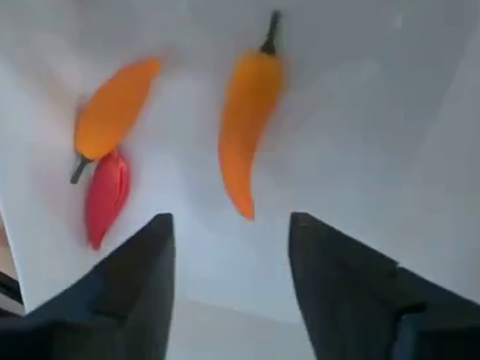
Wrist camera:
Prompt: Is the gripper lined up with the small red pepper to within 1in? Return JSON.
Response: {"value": false}

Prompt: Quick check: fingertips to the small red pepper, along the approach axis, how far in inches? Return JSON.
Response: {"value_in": 2.5}

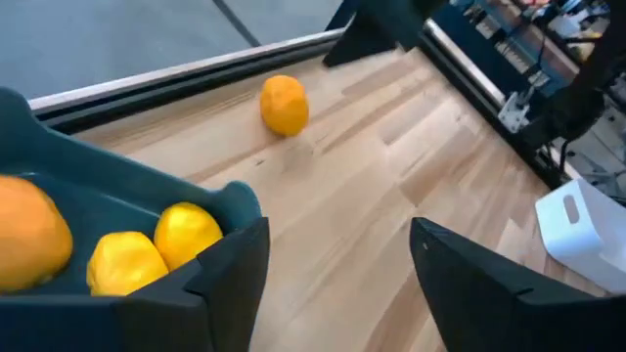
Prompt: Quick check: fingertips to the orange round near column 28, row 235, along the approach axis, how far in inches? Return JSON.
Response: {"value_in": 2.7}

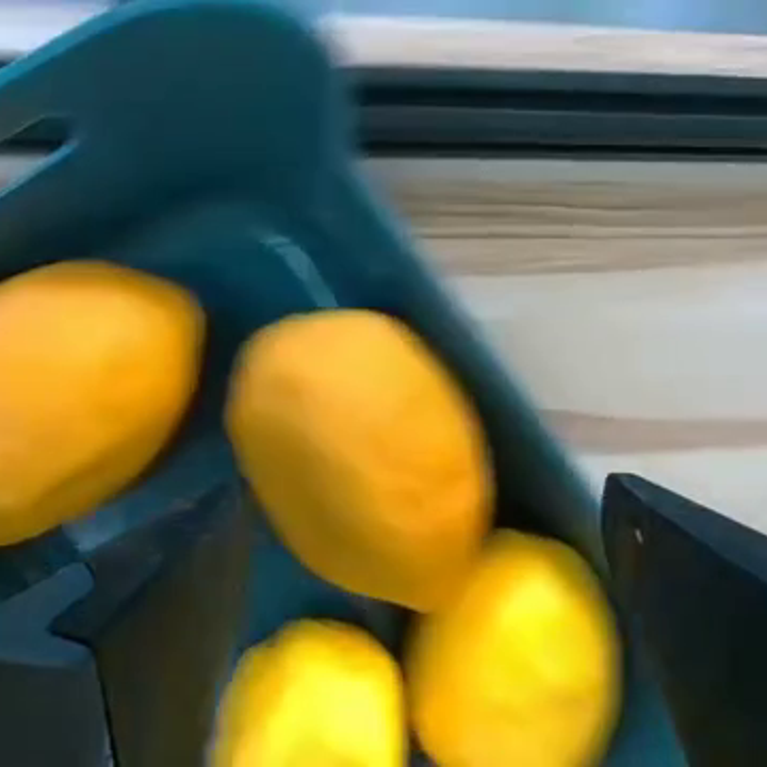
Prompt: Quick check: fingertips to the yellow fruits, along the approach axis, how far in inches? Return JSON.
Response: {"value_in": 1.5}

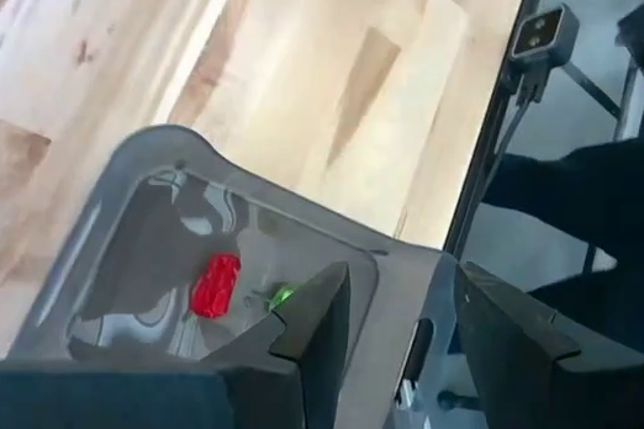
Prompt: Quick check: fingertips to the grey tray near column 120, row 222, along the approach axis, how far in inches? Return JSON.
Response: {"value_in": 4.5}

